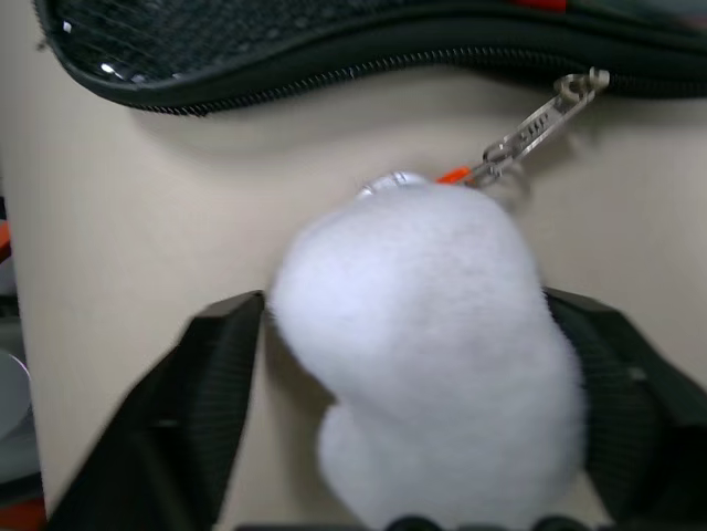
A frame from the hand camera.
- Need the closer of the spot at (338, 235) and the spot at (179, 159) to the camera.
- the spot at (338, 235)
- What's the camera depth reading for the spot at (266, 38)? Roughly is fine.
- 103mm
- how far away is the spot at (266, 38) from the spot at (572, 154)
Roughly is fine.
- 80mm
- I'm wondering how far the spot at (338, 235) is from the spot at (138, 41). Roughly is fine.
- 77mm
